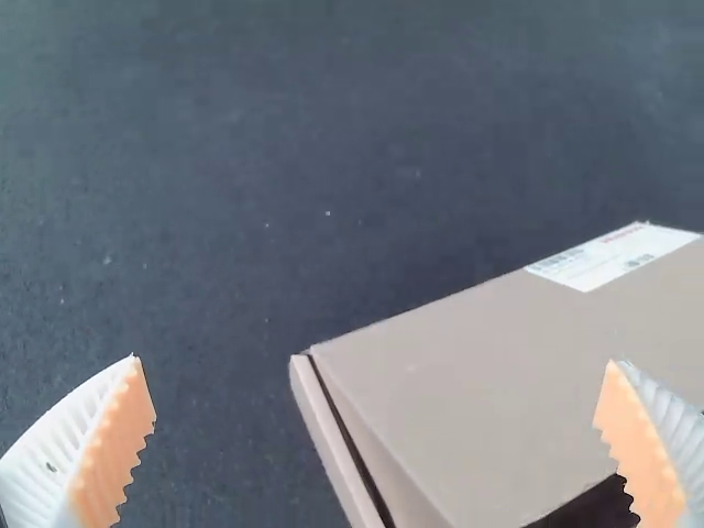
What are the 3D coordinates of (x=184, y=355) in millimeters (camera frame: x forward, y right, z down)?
(301, -102, 42)

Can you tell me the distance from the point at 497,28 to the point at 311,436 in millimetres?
327

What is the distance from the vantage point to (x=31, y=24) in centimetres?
36.9

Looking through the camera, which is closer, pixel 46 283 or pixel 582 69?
pixel 46 283

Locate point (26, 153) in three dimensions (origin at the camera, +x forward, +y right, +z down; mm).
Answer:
(328, -233, -80)

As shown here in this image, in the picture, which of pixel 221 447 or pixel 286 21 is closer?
pixel 221 447

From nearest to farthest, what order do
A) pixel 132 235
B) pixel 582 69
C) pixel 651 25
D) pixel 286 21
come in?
pixel 132 235 → pixel 286 21 → pixel 582 69 → pixel 651 25

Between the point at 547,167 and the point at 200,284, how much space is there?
23.0 centimetres

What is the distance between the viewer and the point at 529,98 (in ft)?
1.321

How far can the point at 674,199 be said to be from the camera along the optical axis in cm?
39.3

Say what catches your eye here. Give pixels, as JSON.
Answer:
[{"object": "small white label", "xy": [600, 256]}]

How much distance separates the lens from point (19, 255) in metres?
0.303

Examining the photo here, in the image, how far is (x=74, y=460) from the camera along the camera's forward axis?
90mm

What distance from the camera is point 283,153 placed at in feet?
1.164

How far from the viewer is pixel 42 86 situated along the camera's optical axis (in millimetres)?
348

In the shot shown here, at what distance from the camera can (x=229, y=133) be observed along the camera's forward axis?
0.354m

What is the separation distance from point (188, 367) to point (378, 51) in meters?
0.247

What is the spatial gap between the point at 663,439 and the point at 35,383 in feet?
1.003
